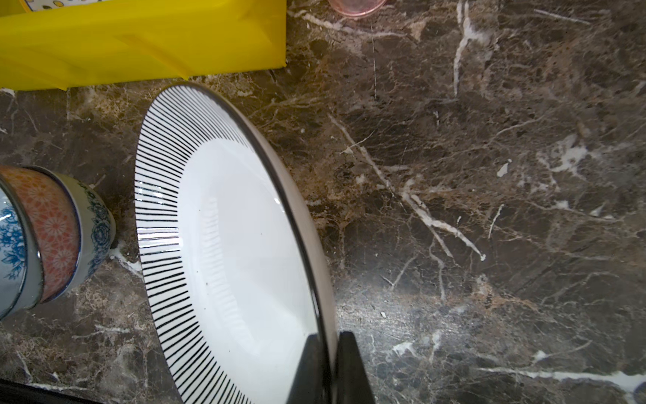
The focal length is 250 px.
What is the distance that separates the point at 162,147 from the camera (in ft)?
0.539

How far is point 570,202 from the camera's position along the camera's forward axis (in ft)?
0.605

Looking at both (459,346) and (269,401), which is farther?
(459,346)

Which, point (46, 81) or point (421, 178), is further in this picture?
point (46, 81)

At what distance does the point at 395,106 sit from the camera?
213 mm

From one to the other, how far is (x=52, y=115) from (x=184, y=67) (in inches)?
7.86

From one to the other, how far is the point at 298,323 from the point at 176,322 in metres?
0.119

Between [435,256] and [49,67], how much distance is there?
378 millimetres

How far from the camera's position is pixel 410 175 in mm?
211

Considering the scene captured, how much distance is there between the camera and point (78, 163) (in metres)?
0.292

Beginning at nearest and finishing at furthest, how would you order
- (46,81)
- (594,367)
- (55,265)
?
1. (594,367)
2. (55,265)
3. (46,81)

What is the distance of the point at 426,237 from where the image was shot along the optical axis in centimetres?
20.9

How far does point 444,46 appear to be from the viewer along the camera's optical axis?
20.3 cm

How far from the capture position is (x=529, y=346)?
192 millimetres

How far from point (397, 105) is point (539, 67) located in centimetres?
10.8

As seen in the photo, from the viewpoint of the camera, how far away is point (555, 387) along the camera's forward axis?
0.188 metres

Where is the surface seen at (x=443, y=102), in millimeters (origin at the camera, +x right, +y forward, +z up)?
(100, 204, 77)

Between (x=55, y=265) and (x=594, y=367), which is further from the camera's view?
(x=55, y=265)

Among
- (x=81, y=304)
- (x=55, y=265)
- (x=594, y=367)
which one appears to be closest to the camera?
(x=594, y=367)

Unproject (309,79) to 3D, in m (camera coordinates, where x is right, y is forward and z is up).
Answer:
(-0.012, 0.230, 0.105)

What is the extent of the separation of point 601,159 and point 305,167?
9.06 inches

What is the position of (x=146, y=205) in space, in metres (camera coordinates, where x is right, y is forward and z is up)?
(-0.127, 0.185, -0.002)

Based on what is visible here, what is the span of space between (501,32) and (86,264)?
0.395 meters
